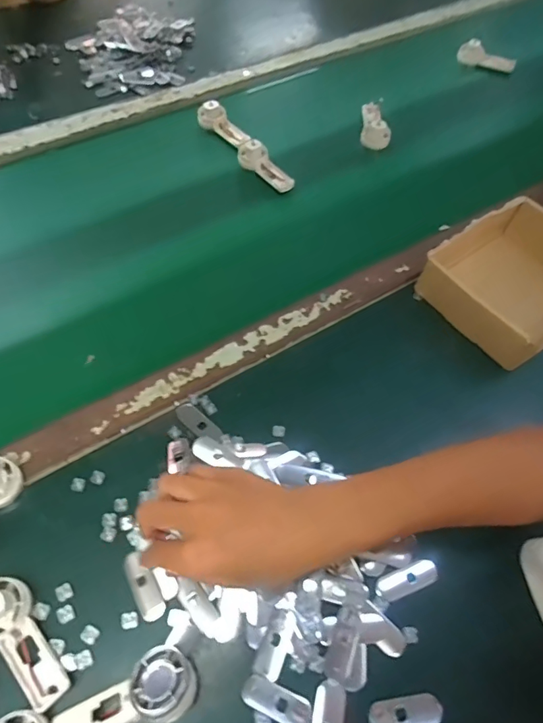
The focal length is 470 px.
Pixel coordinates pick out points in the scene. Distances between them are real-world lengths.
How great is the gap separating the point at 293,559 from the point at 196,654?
0.375 feet

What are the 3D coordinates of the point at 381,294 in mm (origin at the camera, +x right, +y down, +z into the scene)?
(121, -74, 517)

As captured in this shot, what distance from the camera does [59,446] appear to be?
416 millimetres

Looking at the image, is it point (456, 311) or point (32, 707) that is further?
point (456, 311)

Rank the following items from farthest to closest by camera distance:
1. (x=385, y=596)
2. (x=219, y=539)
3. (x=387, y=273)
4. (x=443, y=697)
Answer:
(x=387, y=273)
(x=443, y=697)
(x=385, y=596)
(x=219, y=539)

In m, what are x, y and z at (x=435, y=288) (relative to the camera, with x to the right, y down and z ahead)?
(0.171, -0.076, 0.491)

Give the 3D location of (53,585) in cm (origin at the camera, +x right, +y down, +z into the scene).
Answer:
(-16.5, 16.9, 35.6)

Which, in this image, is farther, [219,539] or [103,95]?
[103,95]

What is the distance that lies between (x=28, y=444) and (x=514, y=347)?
17.92 inches

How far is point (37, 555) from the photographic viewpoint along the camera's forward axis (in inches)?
14.47

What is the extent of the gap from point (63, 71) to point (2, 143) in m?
0.19

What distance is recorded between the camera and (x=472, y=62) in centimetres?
76.7

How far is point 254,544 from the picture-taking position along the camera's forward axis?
0.30 metres

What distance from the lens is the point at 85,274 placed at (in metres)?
0.66

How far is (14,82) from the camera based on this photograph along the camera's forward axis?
2.291ft

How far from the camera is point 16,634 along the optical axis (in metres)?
0.33

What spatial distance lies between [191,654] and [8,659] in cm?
12.4

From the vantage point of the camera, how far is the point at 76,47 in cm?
75.4

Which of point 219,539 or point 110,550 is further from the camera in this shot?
point 110,550

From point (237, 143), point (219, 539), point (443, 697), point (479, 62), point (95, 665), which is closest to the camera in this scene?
point (219, 539)

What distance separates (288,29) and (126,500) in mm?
817

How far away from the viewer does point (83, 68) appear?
72.4cm
